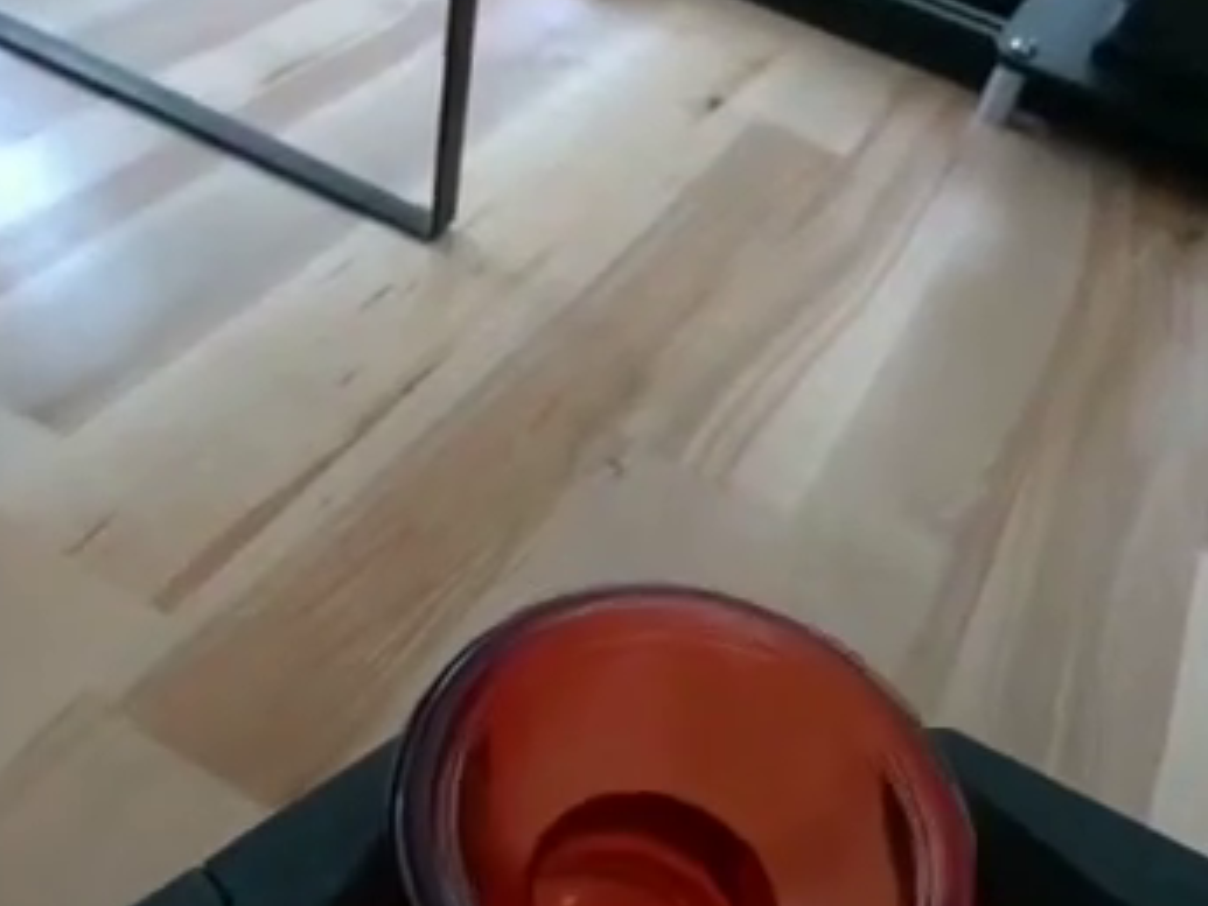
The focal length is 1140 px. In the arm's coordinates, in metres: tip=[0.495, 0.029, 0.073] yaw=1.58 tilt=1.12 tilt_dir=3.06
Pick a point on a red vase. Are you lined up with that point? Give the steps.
Red vase: pixel (681, 830)
Spot straight below the gripper: (696, 781)
Error right in the image ~ -0.003 m
Error up in the image ~ -0.008 m
Image right, in the arm's axes = (cos(yaw), sin(yaw)) = (cos(1.58), sin(1.58)) = (-0.009, 1.000)
Image up, in the arm's axes = (-sin(yaw), cos(yaw)) = (-1.000, -0.009)
Move = error right * image right + error up * image up = -0.003 * (-0.009, 1.000) + (-0.008) * (-1.000, -0.009) = (0.008, -0.003) m
Target = tip + move = (0.495, 0.029) + (0.008, -0.003) = (0.503, 0.026) m
Distance to move = sqrt(0.008**2 + (-0.003)**2) = 0.009 m
Lined up (within 0.02 m)? 0.009 < 0.02, so yes
